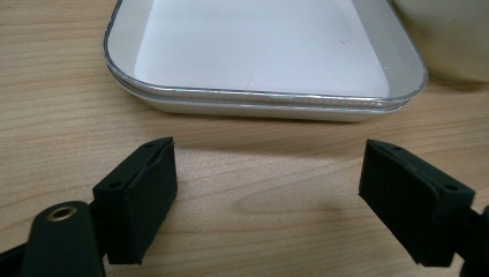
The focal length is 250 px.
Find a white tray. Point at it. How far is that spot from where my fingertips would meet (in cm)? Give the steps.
Where the fingertips would meet: pixel (266, 155), depth ≈ 11.4 cm
White tray: pixel (305, 59), depth ≈ 14.4 cm
Ahead = object depth - fingertip depth = 14.4 - 11.4 = 3.0 cm
Right of the fingertips ≈ 2.5 cm
Down from the fingertips ≈ -5.3 cm
Straight-line distance = √(ahead² + right² + down²) = √(3.0² + 2.5² + (-5.3)²) = 6.6 cm
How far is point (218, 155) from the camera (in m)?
0.114
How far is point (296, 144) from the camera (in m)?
0.122
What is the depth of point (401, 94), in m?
0.124
